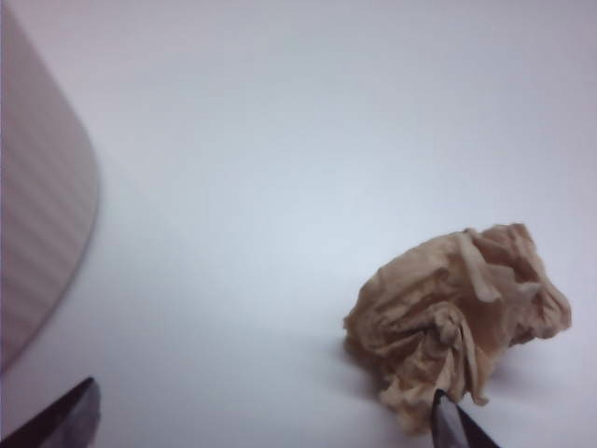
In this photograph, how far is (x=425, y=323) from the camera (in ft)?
0.393

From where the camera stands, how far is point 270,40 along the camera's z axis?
258 millimetres

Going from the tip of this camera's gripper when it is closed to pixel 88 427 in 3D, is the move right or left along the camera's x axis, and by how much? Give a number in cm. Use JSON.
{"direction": "left", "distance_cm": 3.3}

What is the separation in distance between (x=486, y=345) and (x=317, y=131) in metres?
0.134

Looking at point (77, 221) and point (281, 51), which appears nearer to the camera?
point (77, 221)

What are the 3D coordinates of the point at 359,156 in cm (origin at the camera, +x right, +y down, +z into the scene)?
(2.7, -3.2, 20.4)

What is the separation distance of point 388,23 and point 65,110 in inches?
7.18

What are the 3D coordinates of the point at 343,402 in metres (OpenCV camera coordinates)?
(0.014, 0.063, 0.148)

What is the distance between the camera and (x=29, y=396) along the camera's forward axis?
16.2 centimetres

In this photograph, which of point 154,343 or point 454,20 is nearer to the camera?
point 154,343

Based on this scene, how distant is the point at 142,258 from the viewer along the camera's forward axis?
18.8 centimetres

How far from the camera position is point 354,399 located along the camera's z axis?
0.148m

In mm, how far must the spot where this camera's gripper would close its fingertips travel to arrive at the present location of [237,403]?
64

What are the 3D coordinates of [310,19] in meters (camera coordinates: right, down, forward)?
(0.004, -0.126, 0.265)

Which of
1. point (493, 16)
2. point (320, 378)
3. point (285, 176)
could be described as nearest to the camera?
point (320, 378)

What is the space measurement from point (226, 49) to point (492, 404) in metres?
0.230

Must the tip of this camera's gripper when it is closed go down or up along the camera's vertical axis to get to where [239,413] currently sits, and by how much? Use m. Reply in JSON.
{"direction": "down", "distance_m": 0.030}

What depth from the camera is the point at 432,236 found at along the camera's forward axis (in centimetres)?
17.7

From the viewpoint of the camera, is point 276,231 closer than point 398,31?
Yes

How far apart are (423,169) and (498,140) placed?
1.51 inches

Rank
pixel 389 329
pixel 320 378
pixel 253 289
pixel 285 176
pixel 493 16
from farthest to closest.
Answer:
1. pixel 493 16
2. pixel 285 176
3. pixel 253 289
4. pixel 320 378
5. pixel 389 329

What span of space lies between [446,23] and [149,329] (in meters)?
0.228

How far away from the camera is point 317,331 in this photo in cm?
16.2

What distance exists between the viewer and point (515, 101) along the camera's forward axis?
0.691ft

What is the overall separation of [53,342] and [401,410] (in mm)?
138

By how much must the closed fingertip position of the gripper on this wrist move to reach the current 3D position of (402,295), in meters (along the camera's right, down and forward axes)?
(0.038, -0.016, 0.030)

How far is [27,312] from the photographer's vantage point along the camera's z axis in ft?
0.497
